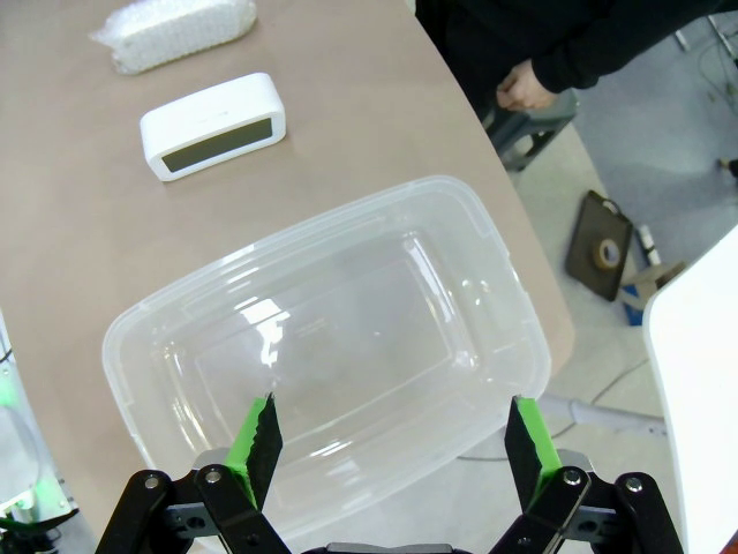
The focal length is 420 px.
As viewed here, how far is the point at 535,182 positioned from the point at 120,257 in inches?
57.81

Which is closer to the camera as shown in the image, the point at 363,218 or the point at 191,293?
the point at 191,293

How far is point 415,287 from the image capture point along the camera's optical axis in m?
0.419

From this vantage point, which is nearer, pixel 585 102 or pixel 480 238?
pixel 480 238

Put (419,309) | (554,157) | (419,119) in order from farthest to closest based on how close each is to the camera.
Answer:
(554,157)
(419,119)
(419,309)

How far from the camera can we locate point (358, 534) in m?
1.218

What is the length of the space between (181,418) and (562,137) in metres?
1.705

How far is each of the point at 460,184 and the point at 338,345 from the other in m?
0.188

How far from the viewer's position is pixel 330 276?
1.322 ft

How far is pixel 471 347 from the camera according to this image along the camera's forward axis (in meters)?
0.420

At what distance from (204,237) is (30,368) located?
24.6 cm

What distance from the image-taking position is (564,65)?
49.3 centimetres

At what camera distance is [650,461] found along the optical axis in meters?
1.476

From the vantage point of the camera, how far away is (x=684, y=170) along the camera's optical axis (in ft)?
5.766

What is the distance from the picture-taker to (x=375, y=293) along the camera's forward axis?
41.1cm

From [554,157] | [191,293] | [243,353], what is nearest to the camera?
[191,293]

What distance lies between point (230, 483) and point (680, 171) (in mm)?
2473

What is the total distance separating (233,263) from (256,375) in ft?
0.419

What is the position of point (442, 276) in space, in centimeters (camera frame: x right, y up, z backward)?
(7.3, 0.9, -41.9)

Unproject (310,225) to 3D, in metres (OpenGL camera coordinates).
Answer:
(-0.045, 0.045, -0.315)

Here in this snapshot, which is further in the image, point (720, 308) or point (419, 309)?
point (720, 308)

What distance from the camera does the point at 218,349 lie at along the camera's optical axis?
37.6 centimetres

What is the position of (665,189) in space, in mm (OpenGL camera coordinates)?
(1491, 480, -1693)
